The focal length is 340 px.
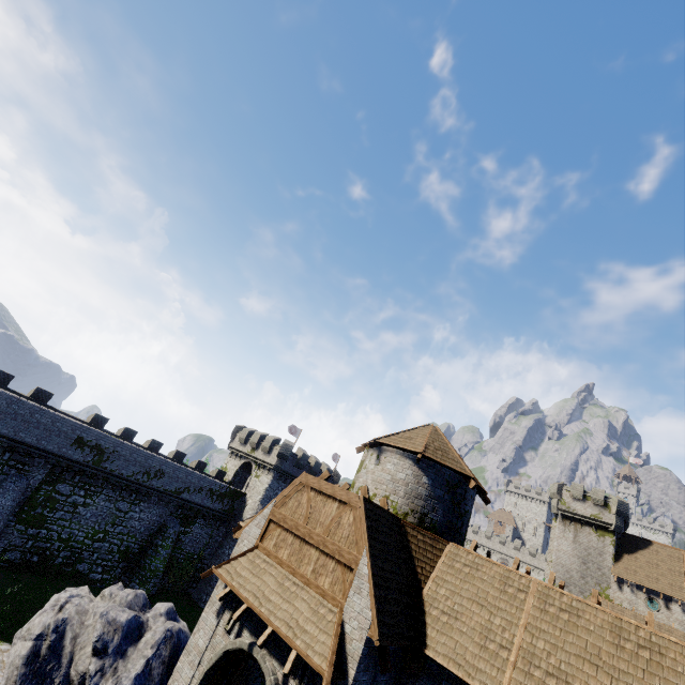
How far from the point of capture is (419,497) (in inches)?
566

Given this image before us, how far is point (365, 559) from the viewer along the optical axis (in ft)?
34.1

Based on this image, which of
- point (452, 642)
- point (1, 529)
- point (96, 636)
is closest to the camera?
point (452, 642)

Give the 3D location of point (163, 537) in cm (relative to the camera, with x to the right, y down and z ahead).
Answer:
(-1680, 1830, 3209)

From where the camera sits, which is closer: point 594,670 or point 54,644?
point 594,670

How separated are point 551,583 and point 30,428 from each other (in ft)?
109

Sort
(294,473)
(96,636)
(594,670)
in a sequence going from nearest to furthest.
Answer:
(594,670) < (96,636) < (294,473)

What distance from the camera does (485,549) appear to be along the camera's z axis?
76938mm

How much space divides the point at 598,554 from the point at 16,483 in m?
58.0

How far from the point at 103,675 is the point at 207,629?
3.26 meters

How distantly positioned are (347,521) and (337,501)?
819 millimetres

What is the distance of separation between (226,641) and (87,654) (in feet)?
16.2

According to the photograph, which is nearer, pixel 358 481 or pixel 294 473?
pixel 358 481

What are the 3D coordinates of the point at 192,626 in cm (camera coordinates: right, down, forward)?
(-1238, 2339, 2819)

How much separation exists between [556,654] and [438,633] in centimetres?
321

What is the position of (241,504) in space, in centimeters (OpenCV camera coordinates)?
(-1142, 1830, 3866)

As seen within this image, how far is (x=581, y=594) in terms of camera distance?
3931 cm

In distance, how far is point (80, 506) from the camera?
28.1 meters

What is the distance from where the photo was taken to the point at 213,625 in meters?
11.9

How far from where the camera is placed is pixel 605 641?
9.58 metres

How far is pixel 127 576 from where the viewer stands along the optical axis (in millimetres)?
30297

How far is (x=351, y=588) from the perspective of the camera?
10133 mm

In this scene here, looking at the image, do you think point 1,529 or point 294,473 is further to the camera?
point 294,473
